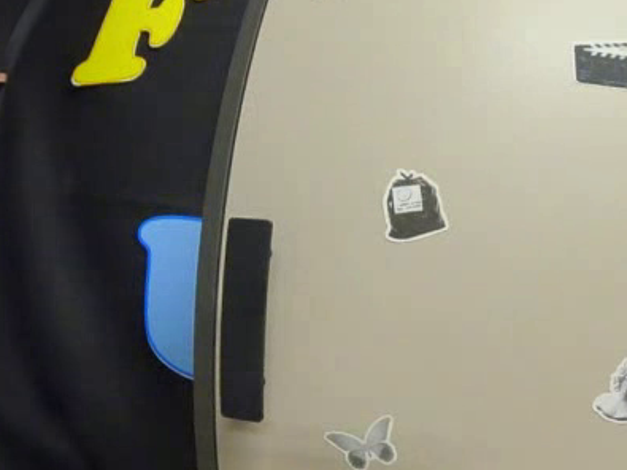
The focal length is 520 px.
### How much distance separates the camera from the tall beige cabinet located at 476,289? Tell me briefly.
Close to 12.4in.

### What is the depth value of point 586,45? Answer in a sentence.
The depth is 11.9in.

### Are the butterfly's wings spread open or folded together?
Spread open

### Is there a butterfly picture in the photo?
Yes, there is

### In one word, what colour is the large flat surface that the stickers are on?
Beige

### Point 76,226 or the black vertical handle located at 245,318, farther from camera? Answer in a sentence.
Point 76,226 is deeper.

### Tell me the distance between the tall beige cabinet located at 476,289 and point 586,45. Tell me briefly.
Roughly 8.3in in a straight line.

